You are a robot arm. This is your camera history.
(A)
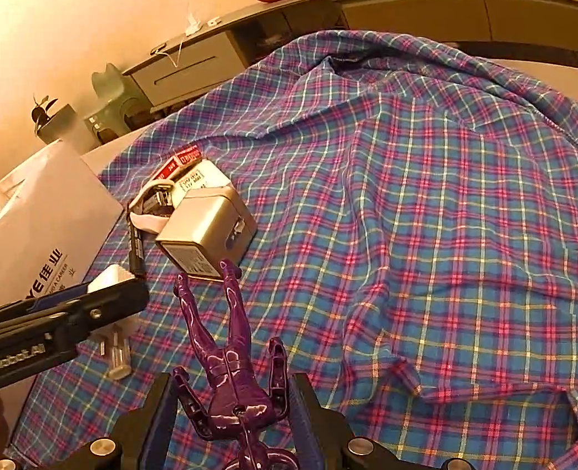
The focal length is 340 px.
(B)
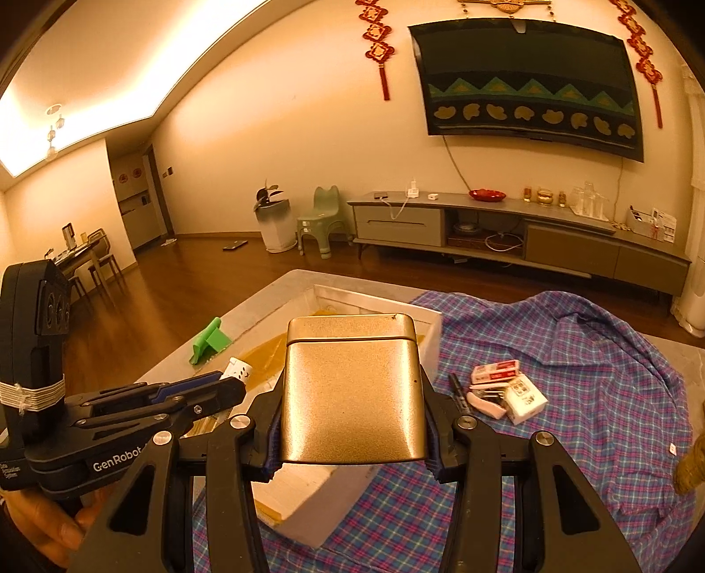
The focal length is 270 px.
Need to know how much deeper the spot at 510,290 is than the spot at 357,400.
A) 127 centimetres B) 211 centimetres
A
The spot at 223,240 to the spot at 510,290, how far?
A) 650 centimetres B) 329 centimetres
B
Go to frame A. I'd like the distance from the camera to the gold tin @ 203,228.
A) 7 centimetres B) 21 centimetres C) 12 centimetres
B
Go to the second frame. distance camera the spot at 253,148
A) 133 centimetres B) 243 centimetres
B
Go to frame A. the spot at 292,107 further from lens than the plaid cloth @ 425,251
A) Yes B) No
A
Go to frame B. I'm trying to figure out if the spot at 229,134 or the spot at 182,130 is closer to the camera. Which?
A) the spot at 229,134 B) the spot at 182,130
A
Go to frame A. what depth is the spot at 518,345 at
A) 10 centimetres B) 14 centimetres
B
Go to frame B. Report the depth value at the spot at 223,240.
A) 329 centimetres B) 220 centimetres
A
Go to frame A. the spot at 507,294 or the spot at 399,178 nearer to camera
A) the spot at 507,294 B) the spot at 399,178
A
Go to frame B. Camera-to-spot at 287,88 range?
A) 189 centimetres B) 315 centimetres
A
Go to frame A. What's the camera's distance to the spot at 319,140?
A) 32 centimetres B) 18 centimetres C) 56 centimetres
A
